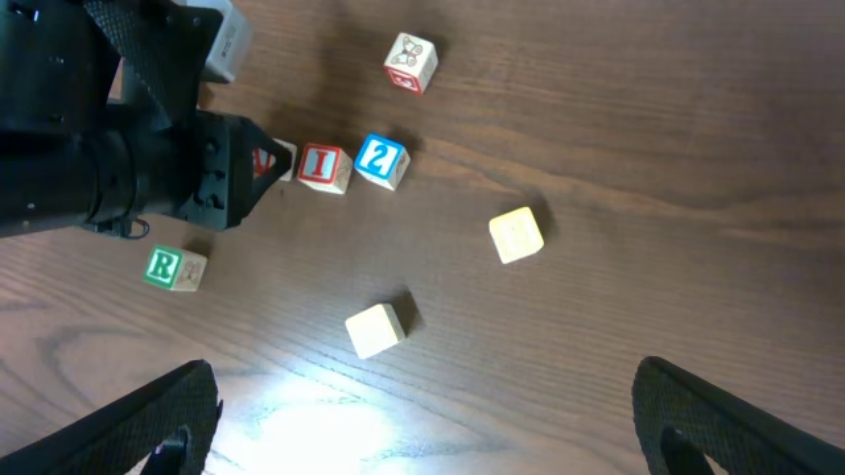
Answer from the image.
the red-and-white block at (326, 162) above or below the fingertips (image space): above
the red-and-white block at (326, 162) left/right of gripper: left
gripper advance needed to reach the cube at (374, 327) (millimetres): 175
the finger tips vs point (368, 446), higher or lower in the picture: higher
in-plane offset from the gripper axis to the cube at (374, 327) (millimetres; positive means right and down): -32, 113
